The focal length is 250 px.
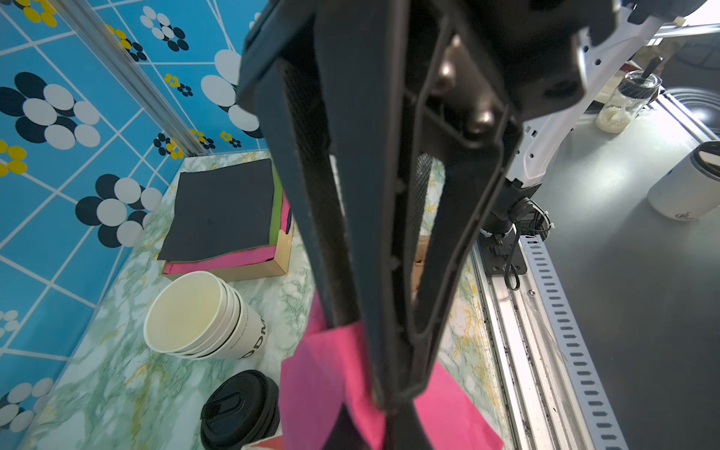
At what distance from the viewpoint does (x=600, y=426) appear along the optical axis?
0.33 m

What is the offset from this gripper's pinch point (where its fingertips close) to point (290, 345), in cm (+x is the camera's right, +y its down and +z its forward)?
(-13.9, 15.8, 31.7)

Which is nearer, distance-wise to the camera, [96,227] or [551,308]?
[551,308]

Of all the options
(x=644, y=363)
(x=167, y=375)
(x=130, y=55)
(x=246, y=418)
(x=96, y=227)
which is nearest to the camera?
(x=246, y=418)

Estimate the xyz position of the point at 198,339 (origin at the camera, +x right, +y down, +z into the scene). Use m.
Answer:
(-0.194, 0.134, 0.275)

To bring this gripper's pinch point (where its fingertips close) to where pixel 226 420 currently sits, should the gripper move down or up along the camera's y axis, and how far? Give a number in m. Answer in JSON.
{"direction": "down", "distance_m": 0.198}

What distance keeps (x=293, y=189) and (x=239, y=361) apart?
0.46 meters

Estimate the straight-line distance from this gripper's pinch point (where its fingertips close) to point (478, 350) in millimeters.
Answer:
364

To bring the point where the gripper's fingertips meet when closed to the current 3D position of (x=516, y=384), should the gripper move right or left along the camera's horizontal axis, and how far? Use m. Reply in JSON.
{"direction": "right", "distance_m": 0.200}

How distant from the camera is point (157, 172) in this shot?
0.64 meters

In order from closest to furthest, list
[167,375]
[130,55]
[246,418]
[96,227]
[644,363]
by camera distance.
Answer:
[246,418]
[644,363]
[167,375]
[96,227]
[130,55]

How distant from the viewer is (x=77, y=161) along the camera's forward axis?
48.2 centimetres

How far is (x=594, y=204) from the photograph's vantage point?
50.1 centimetres

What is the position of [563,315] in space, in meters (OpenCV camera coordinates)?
(0.295, 0.159, 0.398)

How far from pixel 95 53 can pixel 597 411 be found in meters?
1.04

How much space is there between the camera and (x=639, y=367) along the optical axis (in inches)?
13.92

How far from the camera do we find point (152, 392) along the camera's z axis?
392 millimetres

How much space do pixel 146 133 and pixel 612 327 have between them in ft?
3.33

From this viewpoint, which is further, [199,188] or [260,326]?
[199,188]

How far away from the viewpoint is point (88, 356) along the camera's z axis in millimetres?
430

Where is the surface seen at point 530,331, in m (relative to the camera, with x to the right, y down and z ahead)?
(0.240, 0.179, 0.391)

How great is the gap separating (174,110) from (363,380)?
84.0 cm

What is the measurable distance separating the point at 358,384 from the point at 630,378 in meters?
0.49

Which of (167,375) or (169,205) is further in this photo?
(169,205)

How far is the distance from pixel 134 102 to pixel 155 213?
0.25 metres

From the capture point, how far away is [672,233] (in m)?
0.45

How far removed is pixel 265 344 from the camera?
41.4 centimetres
